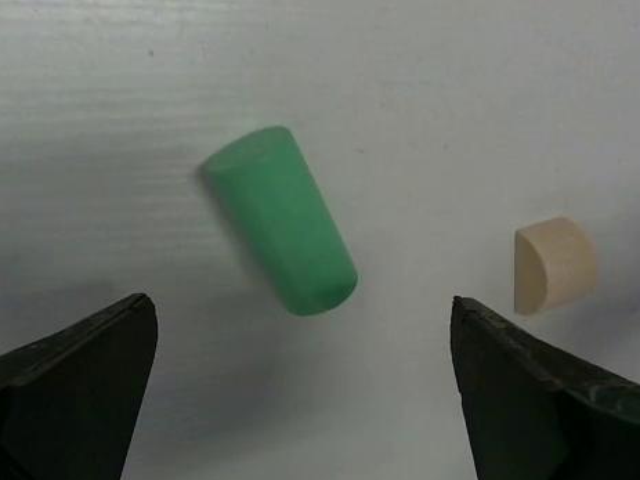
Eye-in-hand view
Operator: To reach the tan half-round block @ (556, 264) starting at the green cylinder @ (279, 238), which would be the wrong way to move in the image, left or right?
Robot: left
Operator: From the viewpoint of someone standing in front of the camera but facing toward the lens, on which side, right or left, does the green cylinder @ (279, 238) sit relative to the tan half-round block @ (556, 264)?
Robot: right
